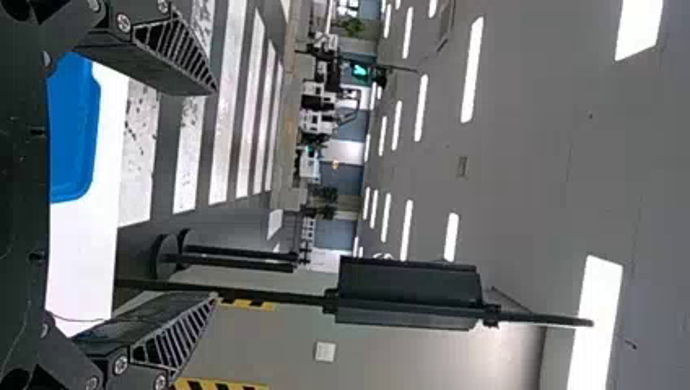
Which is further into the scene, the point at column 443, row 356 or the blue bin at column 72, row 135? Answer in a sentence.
The point at column 443, row 356 is the more distant one.
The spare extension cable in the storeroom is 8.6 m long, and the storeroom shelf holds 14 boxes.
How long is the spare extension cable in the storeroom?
The spare extension cable is 8.6 m long.
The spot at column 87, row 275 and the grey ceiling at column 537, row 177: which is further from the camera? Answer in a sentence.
I'd go with the grey ceiling.
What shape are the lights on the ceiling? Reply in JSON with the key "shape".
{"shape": "long rectangle"}
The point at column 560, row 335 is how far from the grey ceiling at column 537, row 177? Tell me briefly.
About 3.8ft.
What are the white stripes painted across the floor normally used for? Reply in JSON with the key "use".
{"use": "marking a place for pedestrians to cross"}
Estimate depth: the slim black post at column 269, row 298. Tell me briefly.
Close to 5.2ft.
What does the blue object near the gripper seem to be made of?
Most likely plastic
